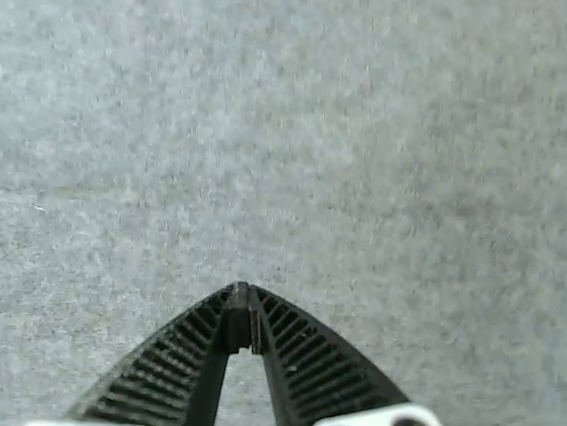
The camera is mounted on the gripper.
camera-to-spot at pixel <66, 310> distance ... 289 millimetres
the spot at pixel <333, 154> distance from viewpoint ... 303 millimetres
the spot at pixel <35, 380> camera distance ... 285 millimetres
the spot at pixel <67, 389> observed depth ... 285 millimetres
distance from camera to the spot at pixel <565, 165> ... 307 millimetres
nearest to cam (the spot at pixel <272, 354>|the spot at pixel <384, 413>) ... the spot at pixel <384, 413>
